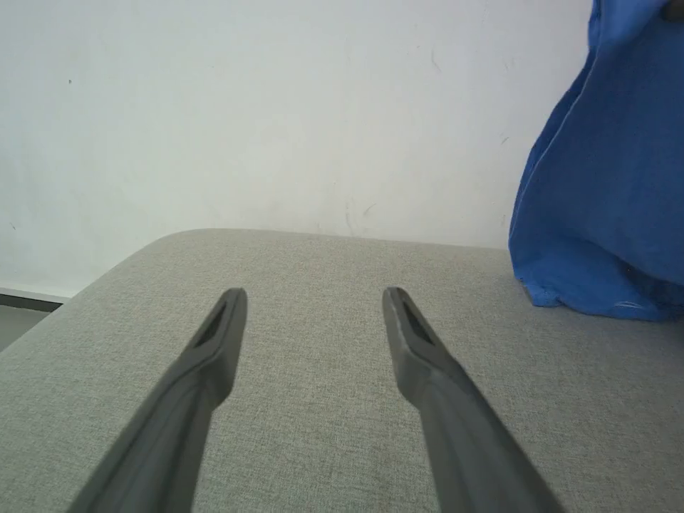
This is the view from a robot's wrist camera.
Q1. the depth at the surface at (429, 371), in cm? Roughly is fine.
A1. 8 centimeters

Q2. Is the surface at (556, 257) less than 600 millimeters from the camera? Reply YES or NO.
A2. YES

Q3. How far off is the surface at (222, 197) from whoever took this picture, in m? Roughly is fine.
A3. 0.67 meters

